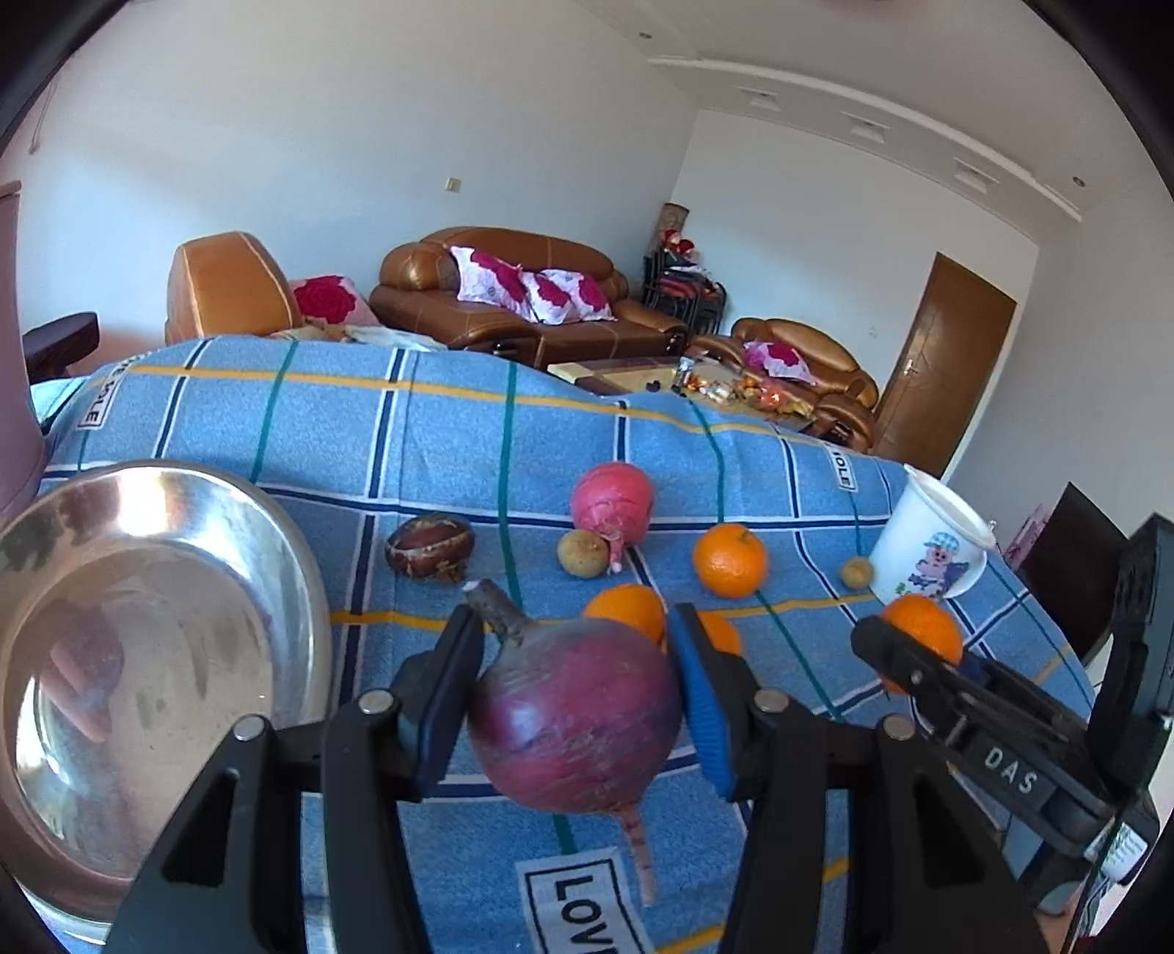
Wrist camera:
<question>Taking error as where the robot ended minus where it should be, in image x increasing rightward: if it should be at the pink radish but ended at the brown fruit located at 430,547, is the error negative or positive?</question>
<answer>Negative.</answer>
<question>Exchanging the pink radish with the brown fruit located at 430,547, does the pink radish travel toward the image's left or right side?</question>
<answer>Left.</answer>
<question>Which of the dark purple beet or the brown fruit located at 430,547 could a straight wire from the camera reach only using the longer length?</question>
<answer>The brown fruit.</answer>
<question>Moving at the same steady speed straight from the camera, which could the gripper reach last, the pink radish or the dark purple beet?</question>
<answer>The pink radish.</answer>
